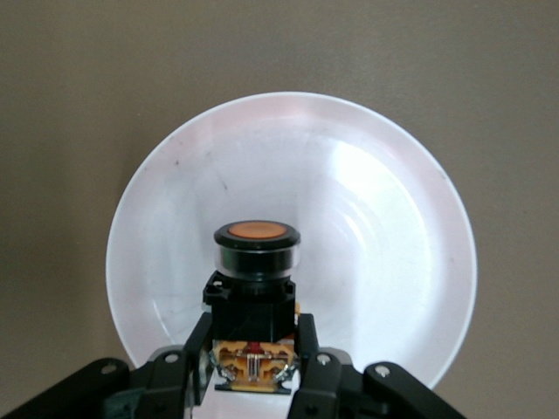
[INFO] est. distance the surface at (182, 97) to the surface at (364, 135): 9.7 centimeters
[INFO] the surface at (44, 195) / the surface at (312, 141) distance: 15.2 centimeters
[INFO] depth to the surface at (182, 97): 17.8 centimeters
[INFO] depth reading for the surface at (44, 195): 18.8 centimeters
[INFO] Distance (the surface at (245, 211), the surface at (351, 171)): 5.9 centimeters
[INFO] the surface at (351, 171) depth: 17.3 centimeters
